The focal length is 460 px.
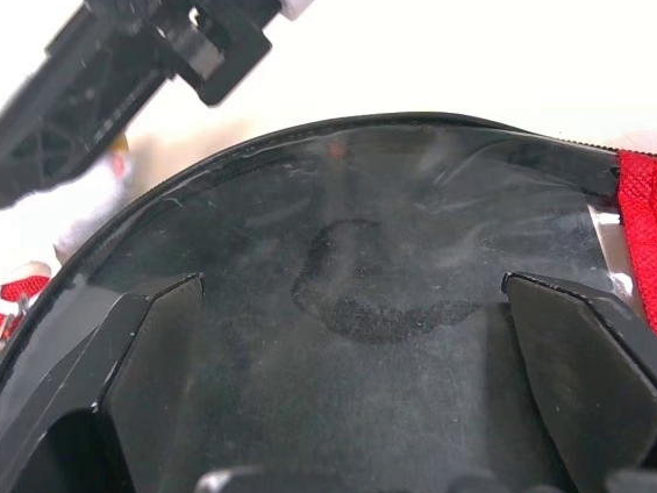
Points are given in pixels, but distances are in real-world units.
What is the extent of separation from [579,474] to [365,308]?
0.053m

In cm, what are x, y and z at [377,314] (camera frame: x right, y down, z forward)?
(1.2, 1.6, 10.9)

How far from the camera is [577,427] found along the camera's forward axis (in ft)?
0.246

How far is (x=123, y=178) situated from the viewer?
6.39 inches

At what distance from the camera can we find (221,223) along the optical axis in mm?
134

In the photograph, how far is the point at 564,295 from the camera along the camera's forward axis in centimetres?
8.1

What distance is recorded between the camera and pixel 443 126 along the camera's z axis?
13.7 cm

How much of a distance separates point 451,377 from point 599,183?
62mm

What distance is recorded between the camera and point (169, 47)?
4.78 inches

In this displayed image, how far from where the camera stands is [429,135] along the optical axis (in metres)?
0.137

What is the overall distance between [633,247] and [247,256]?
96 mm

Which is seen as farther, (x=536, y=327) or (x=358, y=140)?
(x=358, y=140)

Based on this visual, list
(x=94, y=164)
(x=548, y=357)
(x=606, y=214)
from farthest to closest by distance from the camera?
(x=94, y=164), (x=606, y=214), (x=548, y=357)

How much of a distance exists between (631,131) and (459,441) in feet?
0.398

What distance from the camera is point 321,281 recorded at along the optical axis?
0.384ft

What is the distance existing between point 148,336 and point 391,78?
0.159 meters

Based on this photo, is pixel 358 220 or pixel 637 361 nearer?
pixel 637 361

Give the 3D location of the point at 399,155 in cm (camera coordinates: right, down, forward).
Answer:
(2.1, -2.7, 13.6)

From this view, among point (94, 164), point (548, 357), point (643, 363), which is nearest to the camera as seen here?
point (643, 363)

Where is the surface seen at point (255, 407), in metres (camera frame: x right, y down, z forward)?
(-0.016, 0.036, 0.101)

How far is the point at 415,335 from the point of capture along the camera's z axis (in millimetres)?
104

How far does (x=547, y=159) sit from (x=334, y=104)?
0.301 ft
